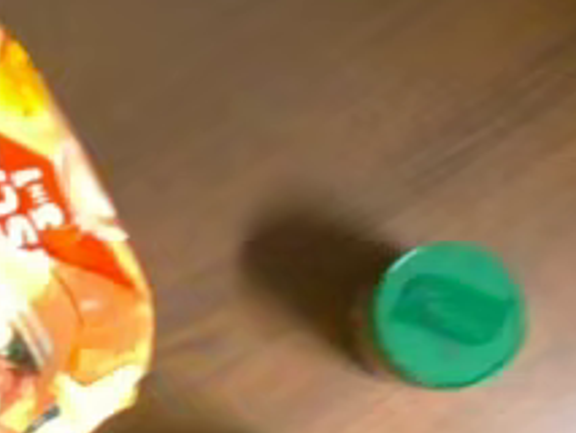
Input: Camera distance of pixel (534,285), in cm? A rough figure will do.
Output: From where the picture was taken, pixel (534,285) is about 50 cm away.
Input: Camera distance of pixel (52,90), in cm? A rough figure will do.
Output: From where the picture was taken, pixel (52,90) is about 50 cm away.
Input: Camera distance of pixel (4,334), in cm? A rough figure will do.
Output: From where the picture was taken, pixel (4,334) is about 31 cm away.
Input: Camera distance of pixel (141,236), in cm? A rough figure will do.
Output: From where the picture was taken, pixel (141,236) is about 48 cm away.
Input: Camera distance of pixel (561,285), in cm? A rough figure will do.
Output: From where the picture was taken, pixel (561,285) is about 50 cm away.
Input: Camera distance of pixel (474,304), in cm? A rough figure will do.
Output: From where the picture was taken, pixel (474,304) is about 41 cm away.
